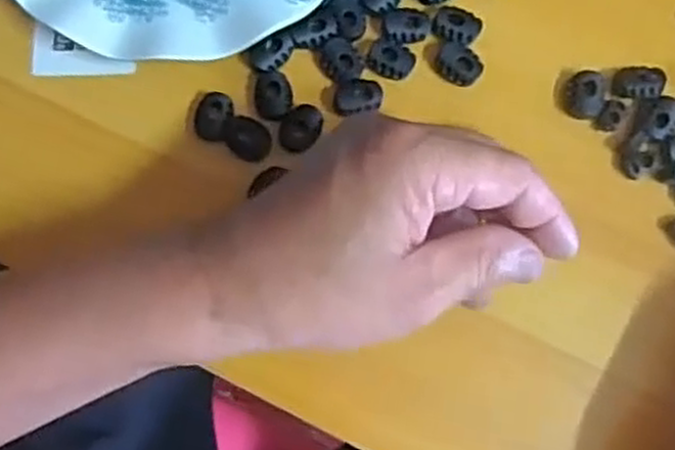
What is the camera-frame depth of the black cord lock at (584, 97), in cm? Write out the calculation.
Edge pixels: (584, 69), (584, 120)
Real size parallel to the image plane ≈ 2.3 cm
Apparent size = 120 - 69 = 51 px
Focal length ≈ 810 px
Depth = focal length · real size / apparent size = 810 · 2.3 / 51 = 36.5 cm
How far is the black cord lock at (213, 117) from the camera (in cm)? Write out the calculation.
Edge pixels: (213, 91), (213, 142)
Real size parallel to the image plane ≈ 2.3 cm
Apparent size = 142 - 91 = 51 px
Depth = focal length · real size / apparent size = 810 · 2.3 / 51 = 36.5 cm
